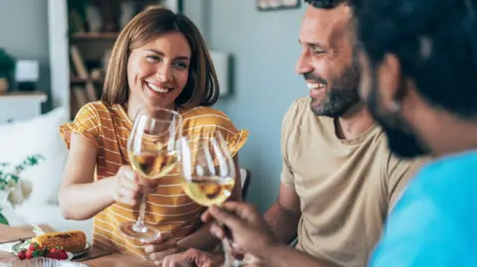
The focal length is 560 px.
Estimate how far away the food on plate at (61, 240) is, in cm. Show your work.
Edges: (33, 241), (87, 241)
Real span ~ 12.0 cm
Span in pixels = 87 - 33 = 54 px
Distance = focal length * real span / span in pixels = 560 * 12.0 / 54 = 124.4 cm
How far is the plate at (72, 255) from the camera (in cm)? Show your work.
Edges: (11, 247), (88, 251)
Real span ~ 17.5 cm
Span in pixels = sqrt((88 - 11)**2 + (251 - 247)**2) = 77 px
Distance = focal length * real span / span in pixels = 560 * 17.5 / 77 = 127.3 cm
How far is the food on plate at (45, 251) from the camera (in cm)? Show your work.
Edges: (16, 253), (67, 254)
Real span ~ 10.9 cm
Span in pixels = sqrt((67 - 16)**2 + (254 - 253)**2) = 51 px
Distance = focal length * real span / span in pixels = 560 * 10.9 / 51 = 119.7 cm
